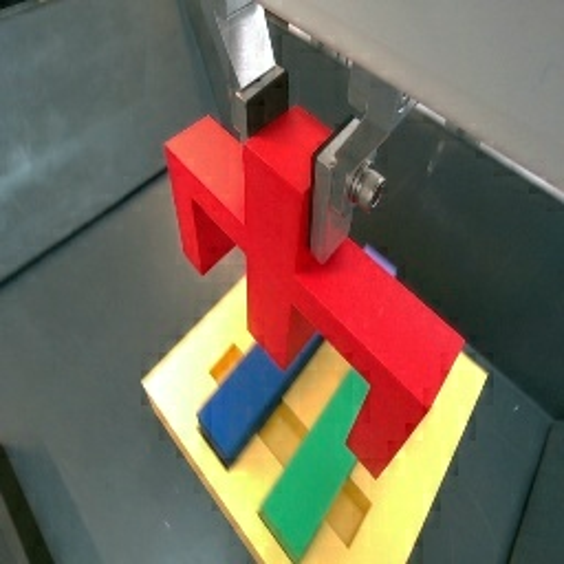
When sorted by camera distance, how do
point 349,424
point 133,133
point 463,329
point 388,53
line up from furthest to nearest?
point 133,133
point 463,329
point 349,424
point 388,53

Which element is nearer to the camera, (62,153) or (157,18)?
(62,153)

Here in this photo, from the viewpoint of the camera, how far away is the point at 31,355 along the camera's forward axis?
0.369 metres

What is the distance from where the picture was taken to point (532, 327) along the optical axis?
13.79 inches

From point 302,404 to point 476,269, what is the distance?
225 mm

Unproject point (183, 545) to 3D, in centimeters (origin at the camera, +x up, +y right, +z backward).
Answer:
(-17.1, -7.9, -29.5)

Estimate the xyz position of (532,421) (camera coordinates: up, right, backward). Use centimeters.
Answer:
(-11.2, 27.4, -36.3)

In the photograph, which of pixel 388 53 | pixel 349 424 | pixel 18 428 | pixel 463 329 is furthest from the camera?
pixel 463 329

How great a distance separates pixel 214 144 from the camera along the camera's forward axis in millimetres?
182

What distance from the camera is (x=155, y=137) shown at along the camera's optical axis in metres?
0.505

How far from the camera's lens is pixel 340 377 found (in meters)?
0.317

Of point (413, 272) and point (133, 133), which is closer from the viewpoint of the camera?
point (413, 272)

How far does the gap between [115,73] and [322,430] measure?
17.89 inches

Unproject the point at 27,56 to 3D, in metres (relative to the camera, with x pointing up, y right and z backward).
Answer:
(0.212, -0.310, -0.426)

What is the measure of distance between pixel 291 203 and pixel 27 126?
0.449 m

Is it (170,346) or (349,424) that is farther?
(170,346)

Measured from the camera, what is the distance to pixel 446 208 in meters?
0.372

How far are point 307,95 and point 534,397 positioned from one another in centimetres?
37.2

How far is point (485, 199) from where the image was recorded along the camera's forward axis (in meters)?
0.343

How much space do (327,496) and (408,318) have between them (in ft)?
0.498

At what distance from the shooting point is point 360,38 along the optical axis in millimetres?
73

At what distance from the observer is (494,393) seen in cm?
37.7

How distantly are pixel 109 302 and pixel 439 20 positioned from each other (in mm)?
415
